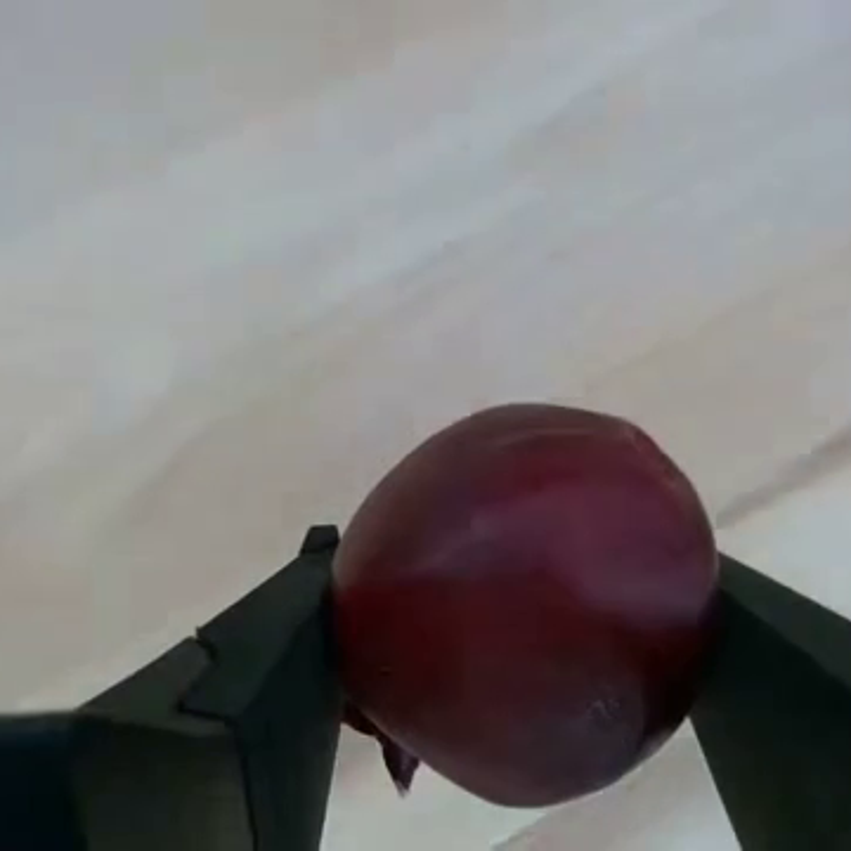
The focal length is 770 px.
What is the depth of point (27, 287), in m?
0.165
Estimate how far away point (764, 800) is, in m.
0.079
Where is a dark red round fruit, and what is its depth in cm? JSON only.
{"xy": [523, 566], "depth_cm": 8.0}
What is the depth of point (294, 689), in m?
0.072
